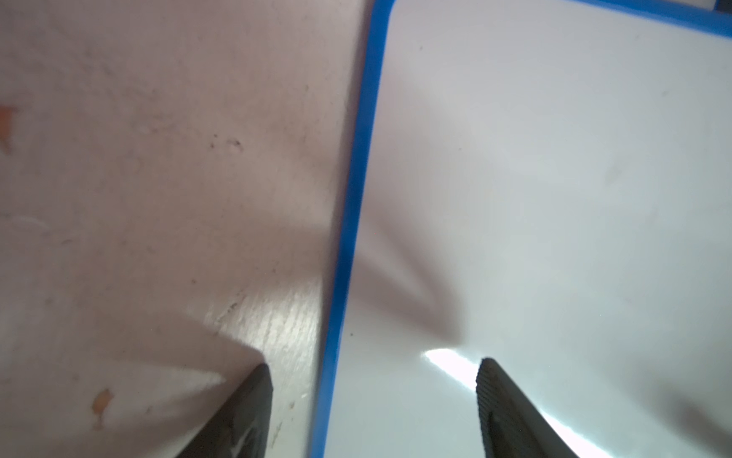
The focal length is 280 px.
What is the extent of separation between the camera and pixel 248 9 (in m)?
0.067

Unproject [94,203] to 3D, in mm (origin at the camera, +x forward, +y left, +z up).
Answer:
(61, 60, 5)

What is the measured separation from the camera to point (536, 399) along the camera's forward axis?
9.8 centimetres

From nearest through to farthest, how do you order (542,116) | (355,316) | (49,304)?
(49,304), (542,116), (355,316)

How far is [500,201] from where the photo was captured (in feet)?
0.306

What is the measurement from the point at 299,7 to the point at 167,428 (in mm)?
117

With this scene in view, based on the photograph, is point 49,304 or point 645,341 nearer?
point 49,304

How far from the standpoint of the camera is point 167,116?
6.4cm

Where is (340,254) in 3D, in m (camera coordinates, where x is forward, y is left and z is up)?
(0.102, 0.009, -0.008)

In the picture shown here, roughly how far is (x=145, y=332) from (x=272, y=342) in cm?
3.6

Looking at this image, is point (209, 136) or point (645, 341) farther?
point (645, 341)

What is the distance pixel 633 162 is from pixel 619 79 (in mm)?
25

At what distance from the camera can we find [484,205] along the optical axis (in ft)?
0.308

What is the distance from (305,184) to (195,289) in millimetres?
41

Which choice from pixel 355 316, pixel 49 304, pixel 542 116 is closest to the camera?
pixel 49 304

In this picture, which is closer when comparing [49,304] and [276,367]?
[49,304]

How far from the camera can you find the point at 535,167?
93 mm

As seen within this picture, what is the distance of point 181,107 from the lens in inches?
2.57

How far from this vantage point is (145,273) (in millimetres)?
70

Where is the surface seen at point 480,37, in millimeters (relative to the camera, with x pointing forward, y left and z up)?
(95, -39, 61)

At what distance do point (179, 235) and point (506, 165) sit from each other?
9.9 cm

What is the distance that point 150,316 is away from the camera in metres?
0.073

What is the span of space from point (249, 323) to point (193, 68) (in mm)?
68
